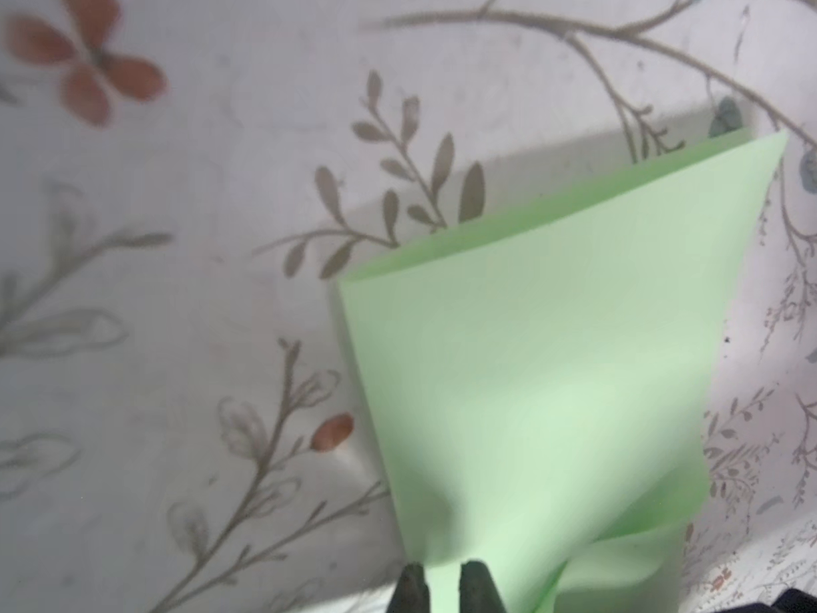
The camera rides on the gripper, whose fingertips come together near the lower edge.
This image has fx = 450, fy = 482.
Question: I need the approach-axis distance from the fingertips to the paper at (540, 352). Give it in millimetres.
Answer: 20

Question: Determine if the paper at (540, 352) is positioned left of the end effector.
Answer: no

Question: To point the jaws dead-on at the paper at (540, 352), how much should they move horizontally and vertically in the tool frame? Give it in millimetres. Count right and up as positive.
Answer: (20, 42)

